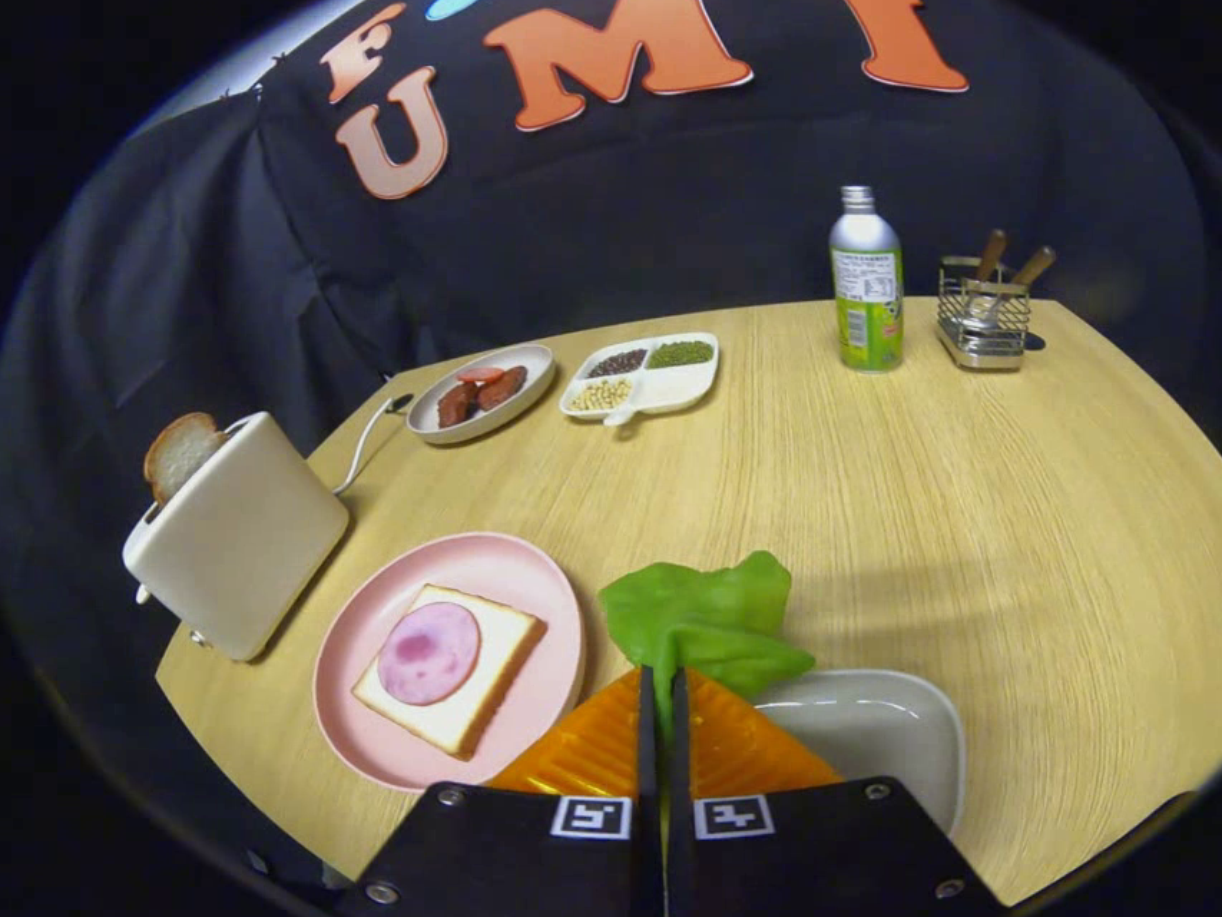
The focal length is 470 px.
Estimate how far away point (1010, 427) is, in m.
0.302
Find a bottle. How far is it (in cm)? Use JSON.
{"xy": [866, 245], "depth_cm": 31.2}
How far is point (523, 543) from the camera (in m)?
0.294
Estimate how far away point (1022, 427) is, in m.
0.297
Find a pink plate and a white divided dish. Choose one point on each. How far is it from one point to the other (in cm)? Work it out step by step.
Pink plate: pixel (484, 565), depth ≈ 31.2 cm
White divided dish: pixel (669, 389), depth ≈ 44.4 cm
Difference in the image plane ≈ 21.5 cm
Depth difference = 44.4 - 31.2 = 13.2 cm
Straight-line distance = √(difference in the image plane² + depth difference²) = √(21.5² + 13.2²) = 25.2 cm
